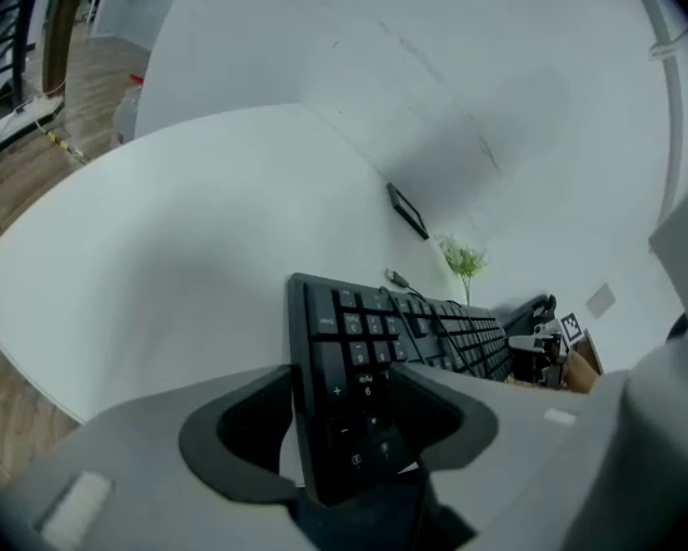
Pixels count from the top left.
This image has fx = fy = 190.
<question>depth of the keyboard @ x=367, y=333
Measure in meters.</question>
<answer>0.116 m</answer>
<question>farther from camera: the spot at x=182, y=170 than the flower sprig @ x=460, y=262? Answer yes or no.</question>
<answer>no</answer>
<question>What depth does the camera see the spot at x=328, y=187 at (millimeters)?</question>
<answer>253 mm</answer>
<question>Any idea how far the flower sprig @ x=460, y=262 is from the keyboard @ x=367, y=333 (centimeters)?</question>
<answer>61.4 cm</answer>
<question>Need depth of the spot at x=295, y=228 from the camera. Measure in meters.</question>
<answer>0.172 m</answer>
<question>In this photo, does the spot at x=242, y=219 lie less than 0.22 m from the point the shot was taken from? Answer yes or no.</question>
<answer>yes</answer>
